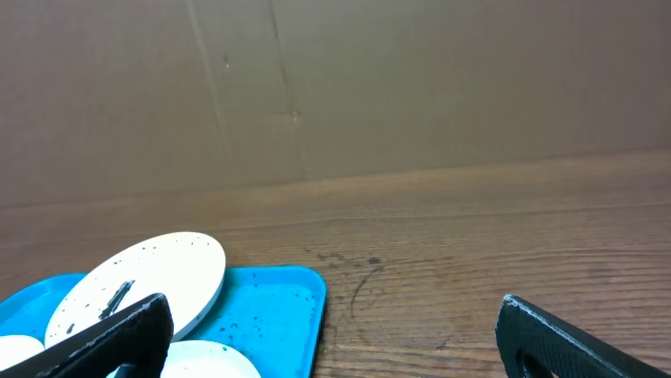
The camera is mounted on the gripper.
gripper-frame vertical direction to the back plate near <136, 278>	down
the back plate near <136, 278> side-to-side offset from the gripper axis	left: 24.4 cm
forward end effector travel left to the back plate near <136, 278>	26.0 cm
